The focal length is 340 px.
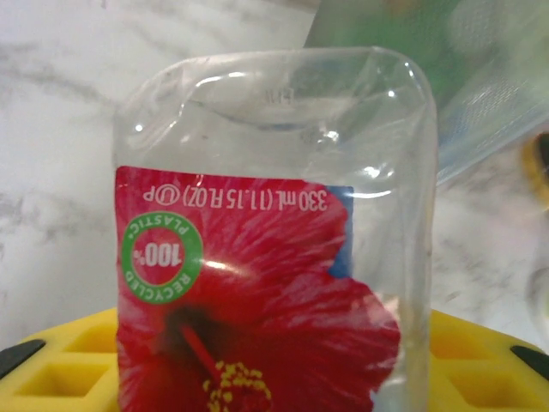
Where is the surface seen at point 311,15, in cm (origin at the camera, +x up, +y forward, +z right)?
(26.0, 45.9, 5.3)

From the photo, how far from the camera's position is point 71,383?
0.204 feet

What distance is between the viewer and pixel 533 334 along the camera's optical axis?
324mm

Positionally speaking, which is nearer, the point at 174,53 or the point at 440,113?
the point at 440,113

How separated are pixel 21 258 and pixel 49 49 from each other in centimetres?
20.1

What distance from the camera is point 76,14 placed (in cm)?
33.6

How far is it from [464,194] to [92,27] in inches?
17.30

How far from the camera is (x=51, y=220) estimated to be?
0.241 m

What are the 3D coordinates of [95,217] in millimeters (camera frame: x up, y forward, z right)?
(-10, 251, -134)

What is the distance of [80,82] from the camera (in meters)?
0.300

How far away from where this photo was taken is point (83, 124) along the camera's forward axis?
0.283 meters

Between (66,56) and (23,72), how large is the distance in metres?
0.039

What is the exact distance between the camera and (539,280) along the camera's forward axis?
361 mm

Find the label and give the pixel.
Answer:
(249,318)

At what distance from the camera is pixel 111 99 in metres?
0.303

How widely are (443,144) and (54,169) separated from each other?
30.8 centimetres

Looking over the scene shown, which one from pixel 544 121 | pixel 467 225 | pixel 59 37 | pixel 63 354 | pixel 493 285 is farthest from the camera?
pixel 467 225

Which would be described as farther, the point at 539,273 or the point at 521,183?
the point at 521,183
